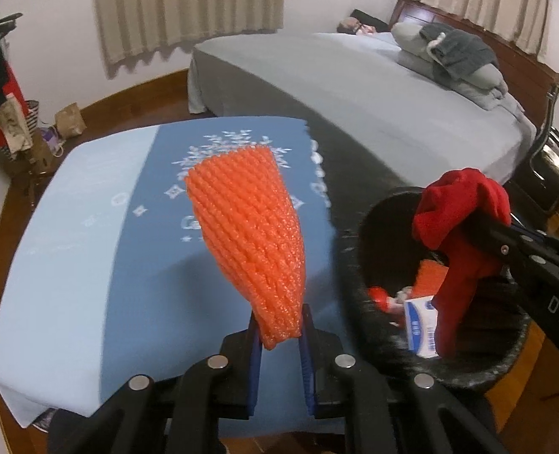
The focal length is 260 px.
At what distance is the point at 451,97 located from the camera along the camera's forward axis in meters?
0.990

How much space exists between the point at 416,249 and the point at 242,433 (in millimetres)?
409

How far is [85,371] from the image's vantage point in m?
0.209

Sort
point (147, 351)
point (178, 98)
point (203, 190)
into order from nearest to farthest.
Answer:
point (203, 190) → point (147, 351) → point (178, 98)

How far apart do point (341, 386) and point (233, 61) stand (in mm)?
1349

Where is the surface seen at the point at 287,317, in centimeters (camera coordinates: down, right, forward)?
(3.7, 0.3, 10.1)

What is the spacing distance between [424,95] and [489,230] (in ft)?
3.720

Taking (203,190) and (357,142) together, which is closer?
(203,190)

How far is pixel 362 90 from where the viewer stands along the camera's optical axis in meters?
0.822

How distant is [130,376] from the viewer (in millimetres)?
218

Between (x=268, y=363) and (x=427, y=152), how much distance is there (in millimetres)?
621

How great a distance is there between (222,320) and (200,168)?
180 mm

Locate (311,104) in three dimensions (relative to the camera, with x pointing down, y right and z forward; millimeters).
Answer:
(-395, 102, 759)

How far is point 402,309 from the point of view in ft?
1.264

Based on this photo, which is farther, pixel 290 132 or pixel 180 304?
pixel 290 132

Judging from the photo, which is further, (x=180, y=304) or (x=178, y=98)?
(x=178, y=98)

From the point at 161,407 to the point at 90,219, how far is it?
411mm

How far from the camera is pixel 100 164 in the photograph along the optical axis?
0.441m

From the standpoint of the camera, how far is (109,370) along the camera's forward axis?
0.217 metres

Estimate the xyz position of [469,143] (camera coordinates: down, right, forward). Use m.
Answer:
(-0.300, 0.643, 0.675)

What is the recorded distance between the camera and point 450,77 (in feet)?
3.384

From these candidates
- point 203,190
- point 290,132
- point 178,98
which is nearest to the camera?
point 203,190

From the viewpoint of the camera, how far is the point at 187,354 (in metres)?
0.243
